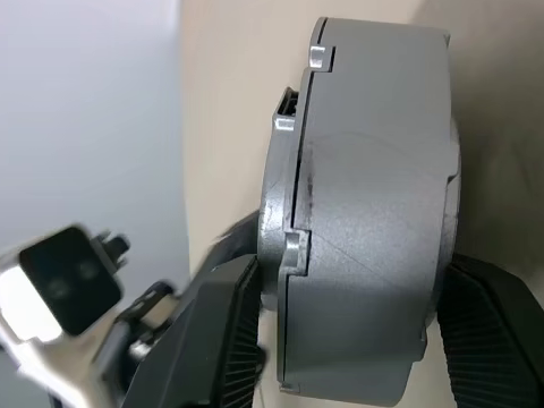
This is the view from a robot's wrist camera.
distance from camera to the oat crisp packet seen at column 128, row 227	not in frame
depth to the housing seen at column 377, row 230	8.1 centimetres
